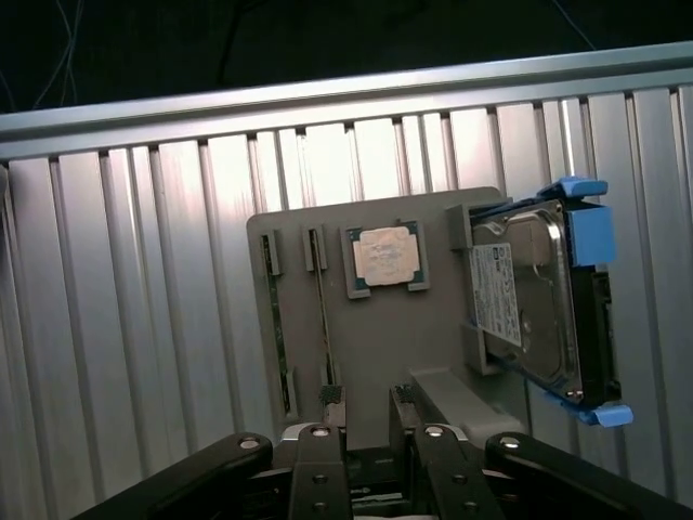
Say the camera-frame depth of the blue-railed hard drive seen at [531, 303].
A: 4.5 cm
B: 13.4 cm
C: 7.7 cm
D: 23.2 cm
D

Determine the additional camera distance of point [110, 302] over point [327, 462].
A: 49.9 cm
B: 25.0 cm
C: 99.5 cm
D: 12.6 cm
B

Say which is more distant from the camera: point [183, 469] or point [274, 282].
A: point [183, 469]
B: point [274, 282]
B

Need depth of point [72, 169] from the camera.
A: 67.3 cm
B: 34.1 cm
B

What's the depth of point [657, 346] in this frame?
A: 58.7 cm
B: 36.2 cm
B

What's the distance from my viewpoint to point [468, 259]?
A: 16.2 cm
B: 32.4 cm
B

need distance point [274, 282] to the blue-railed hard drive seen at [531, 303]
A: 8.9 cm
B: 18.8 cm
B

